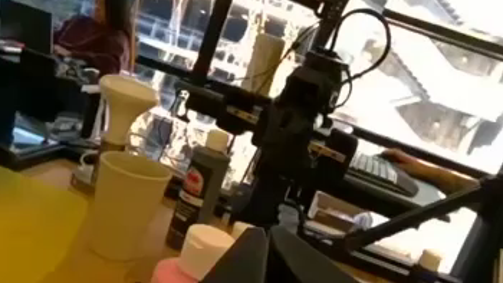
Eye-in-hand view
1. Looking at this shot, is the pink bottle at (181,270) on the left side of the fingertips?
yes
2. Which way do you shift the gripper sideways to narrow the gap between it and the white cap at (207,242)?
left
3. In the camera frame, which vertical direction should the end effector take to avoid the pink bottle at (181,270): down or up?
up
